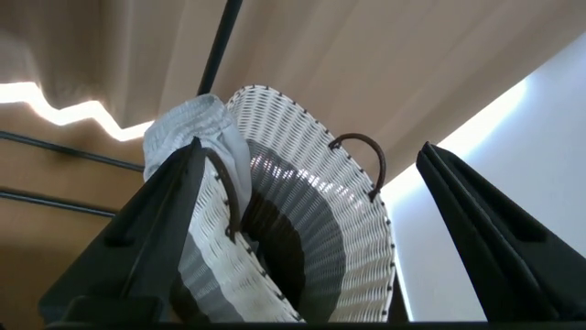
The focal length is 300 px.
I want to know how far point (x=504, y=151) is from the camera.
Depth: 82.2 centimetres.
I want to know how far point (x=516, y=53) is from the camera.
Depth: 75.0 centimetres.
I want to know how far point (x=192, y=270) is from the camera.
Depth: 55.8 centimetres.
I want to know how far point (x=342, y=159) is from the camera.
Depth: 64.7 centimetres.
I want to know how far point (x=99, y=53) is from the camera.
Depth: 76.0 centimetres.
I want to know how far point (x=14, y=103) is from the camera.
Depth: 77.8 centimetres.
